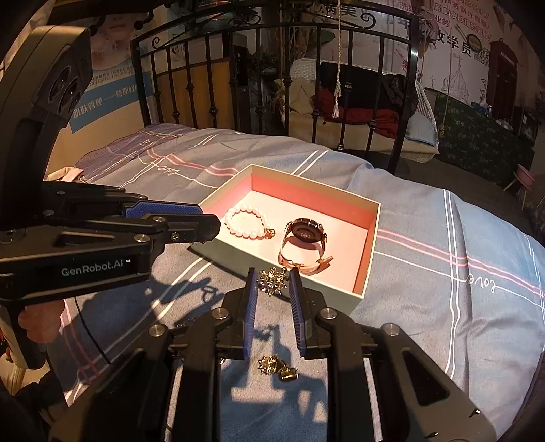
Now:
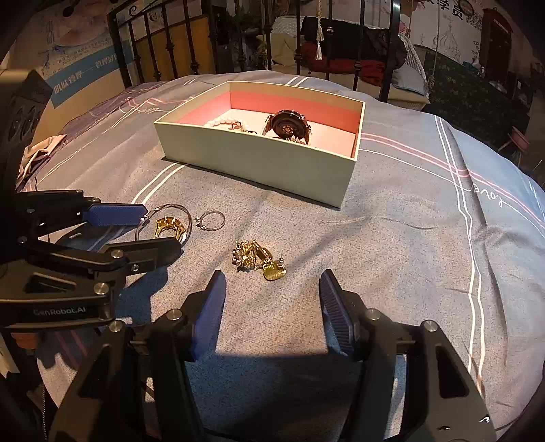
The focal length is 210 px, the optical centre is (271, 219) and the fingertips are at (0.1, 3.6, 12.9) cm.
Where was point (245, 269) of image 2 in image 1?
[267, 373]
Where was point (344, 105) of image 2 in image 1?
[360, 204]
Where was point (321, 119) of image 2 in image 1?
[335, 213]
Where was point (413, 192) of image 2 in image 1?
[410, 300]
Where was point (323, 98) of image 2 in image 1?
[340, 195]
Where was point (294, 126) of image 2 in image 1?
[311, 233]
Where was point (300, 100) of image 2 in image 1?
[317, 194]
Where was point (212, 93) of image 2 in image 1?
[235, 180]
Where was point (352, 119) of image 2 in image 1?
[366, 216]
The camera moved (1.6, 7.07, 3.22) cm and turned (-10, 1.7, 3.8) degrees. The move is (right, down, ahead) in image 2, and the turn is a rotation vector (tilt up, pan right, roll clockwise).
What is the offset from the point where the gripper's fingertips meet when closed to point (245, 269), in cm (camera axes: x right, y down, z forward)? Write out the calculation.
In image 1: (267, 373)
Lens distortion: too large to triangulate
Estimated depth ≈ 12.9 cm
Right of the camera = (x − centre x) × depth / focal length = (245 − 271) × 12.9 / 210 = -1.6 cm
Down from the camera = (y − centre y) × depth / focal length = (269 − 219) × 12.9 / 210 = 3.1 cm
Offset = (right, down, depth) − fingertips = (-1.6, 3.1, 12.9) − (0.1, 3.6, 12.9) = (-1.7, -0.5, 0.0) cm
Between the fingers? yes
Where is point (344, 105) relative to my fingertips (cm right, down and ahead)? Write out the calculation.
In image 1: (360, 204)
Lens distortion: too large to triangulate
Estimated depth ≈ 22.4 cm
Right of the camera ≈ 9.2 cm
Down from the camera ≈ -14.3 cm
Offset = (right, down, depth) − fingertips = (9.2, -14.3, 22.4) − (0.1, 3.6, 12.9) = (9.1, -17.9, 9.5) cm
Between the fingers? no
